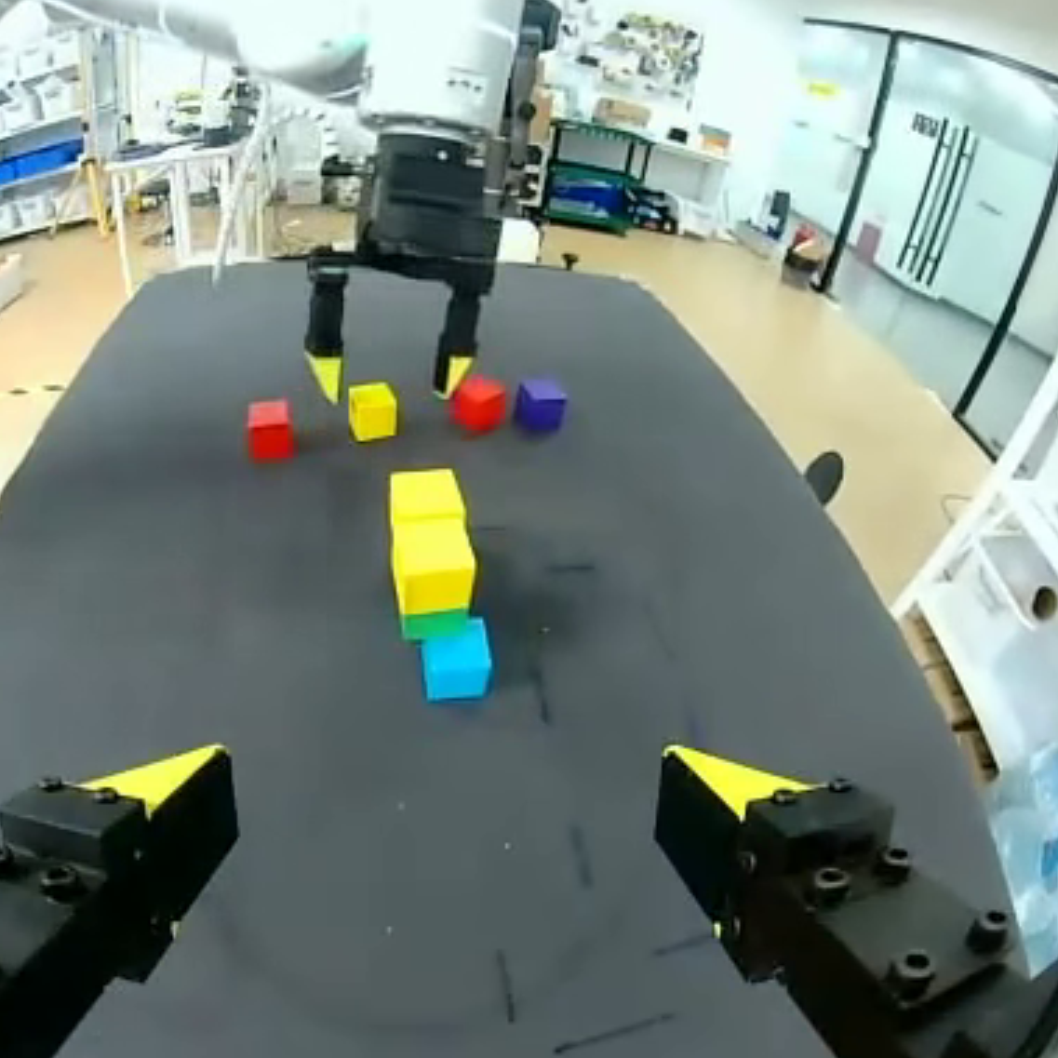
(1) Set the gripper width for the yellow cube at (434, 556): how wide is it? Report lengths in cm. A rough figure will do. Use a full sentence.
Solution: The estimated width of the yellow cube at (434, 556) is 3cm.
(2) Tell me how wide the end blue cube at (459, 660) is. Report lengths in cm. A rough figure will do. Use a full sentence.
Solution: Edge to edge, the end blue cube at (459, 660) spans 3cm.
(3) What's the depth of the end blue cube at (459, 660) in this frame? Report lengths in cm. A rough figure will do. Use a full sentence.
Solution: The end blue cube at (459, 660) has a depth from the camera of 28cm.
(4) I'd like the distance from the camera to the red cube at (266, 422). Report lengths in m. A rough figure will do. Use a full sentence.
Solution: The distance between the lens and the red cube at (266, 422) is 0.39m.
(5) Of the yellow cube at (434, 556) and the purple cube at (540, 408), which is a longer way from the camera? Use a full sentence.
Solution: Out of the yellow cube at (434, 556) and the purple cube at (540, 408), the one further from the camera is the purple cube.
